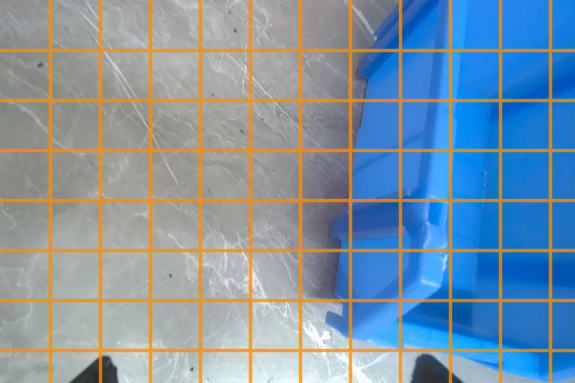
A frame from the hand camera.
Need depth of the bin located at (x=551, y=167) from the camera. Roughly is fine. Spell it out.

nine inches

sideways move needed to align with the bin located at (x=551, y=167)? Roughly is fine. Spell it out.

right by eight inches

